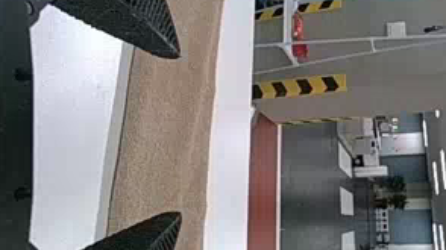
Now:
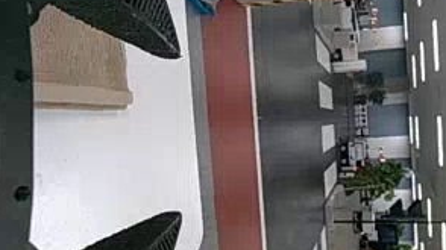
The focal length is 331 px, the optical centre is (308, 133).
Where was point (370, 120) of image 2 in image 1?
[392, 225]
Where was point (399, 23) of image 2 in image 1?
[419, 130]
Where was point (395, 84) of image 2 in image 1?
[416, 189]
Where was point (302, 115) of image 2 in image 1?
[323, 224]
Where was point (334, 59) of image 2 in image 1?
[355, 165]
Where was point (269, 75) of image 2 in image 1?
[293, 184]
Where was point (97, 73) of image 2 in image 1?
out of view
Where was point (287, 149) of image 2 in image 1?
out of view
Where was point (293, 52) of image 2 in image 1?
[317, 160]
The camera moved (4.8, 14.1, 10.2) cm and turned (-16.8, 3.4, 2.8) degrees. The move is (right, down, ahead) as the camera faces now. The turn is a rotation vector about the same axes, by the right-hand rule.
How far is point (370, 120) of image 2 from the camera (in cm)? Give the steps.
Same point in image 1: (392, 225)
Lens distortion: small
With the camera's turn undone = (392, 225) rotated by (16.8, -3.4, -2.8) degrees = (371, 122)
Shift in y = 122 − 120 = 2 px, too small to triangulate
Depth by eye ≈ 1173.1 cm
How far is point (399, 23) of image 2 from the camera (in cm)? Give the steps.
Same point in image 1: (419, 130)
Lens distortion: small
With the camera's turn undone = (419, 130) rotated by (16.8, -3.4, -2.8) degrees = (400, 26)
Shift in y = 26 − 23 = 3 px, too small to triangulate
Depth by eye ≈ 1116.6 cm
